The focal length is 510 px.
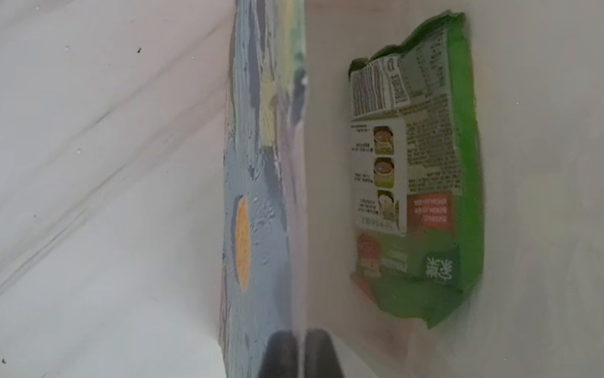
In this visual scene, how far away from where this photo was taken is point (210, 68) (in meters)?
0.34

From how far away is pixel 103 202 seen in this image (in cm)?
33.1

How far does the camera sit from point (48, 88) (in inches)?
12.79

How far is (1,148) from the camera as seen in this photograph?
12.71 inches

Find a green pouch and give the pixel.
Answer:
(419,164)

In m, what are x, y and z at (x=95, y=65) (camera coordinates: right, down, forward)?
(-0.136, -0.078, 0.328)

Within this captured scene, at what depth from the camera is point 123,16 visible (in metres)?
0.33

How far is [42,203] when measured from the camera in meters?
0.33

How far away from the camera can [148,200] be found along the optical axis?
1.098 ft

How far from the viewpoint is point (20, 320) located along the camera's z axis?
0.33 m
